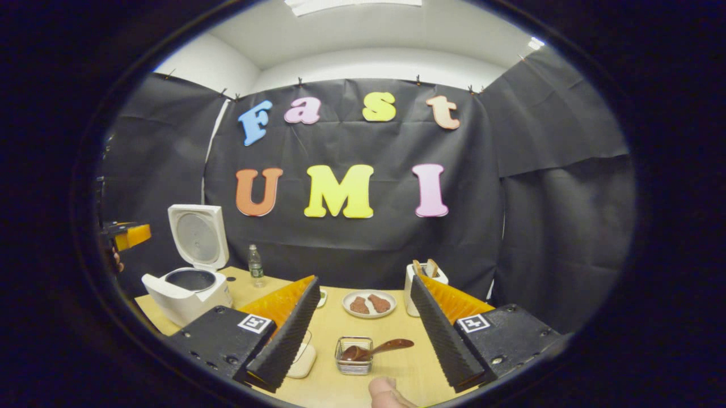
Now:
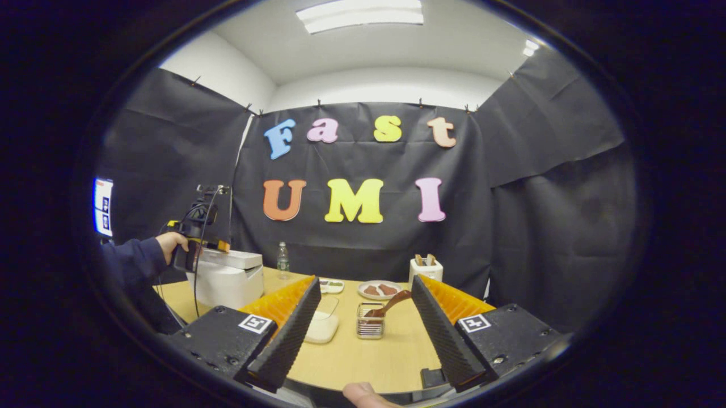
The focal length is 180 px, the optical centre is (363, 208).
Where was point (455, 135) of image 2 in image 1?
[459, 116]
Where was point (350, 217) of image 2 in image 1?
[334, 211]
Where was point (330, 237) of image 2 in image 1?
[311, 235]
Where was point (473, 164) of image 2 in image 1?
[479, 150]
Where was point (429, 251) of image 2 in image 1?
[429, 255]
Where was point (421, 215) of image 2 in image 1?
[419, 209]
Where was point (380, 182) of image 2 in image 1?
[369, 169]
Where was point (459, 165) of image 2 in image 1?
[464, 151]
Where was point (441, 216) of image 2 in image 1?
[443, 211]
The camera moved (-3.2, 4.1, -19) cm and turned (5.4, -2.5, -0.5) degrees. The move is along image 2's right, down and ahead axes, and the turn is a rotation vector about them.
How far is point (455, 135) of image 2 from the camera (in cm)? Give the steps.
In image 1: (459, 116)
Lens distortion: too large to triangulate
Estimated depth: about 110.0 cm
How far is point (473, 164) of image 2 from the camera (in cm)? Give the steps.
In image 1: (479, 150)
Lens distortion: too large to triangulate
Estimated depth: about 103.8 cm
